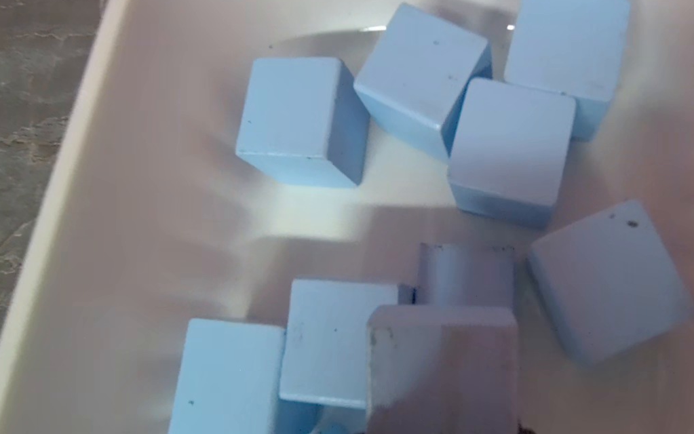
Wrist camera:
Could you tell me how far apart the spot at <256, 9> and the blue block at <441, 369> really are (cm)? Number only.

11.5

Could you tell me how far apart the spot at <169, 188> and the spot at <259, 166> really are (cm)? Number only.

2.8

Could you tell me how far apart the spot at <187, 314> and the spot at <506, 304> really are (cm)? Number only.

9.0

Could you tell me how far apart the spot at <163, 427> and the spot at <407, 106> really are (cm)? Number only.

10.7

